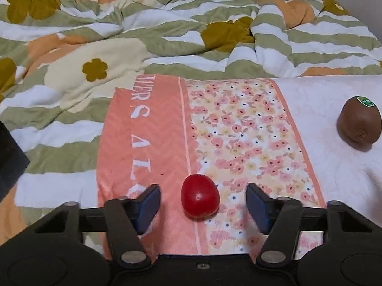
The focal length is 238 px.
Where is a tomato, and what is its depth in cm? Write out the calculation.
Pixel: (200, 197)
Opposite edges: (181, 197), (220, 197)
Apparent span = 220 − 181 = 39 px
Actual span ≈ 3.0 cm
Distance from the camera = focal length × actual span ÷ apparent span = 238 × 3.0 ÷ 39 = 18.3 cm
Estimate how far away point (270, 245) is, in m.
0.069
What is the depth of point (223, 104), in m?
0.254
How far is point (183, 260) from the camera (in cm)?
6.3
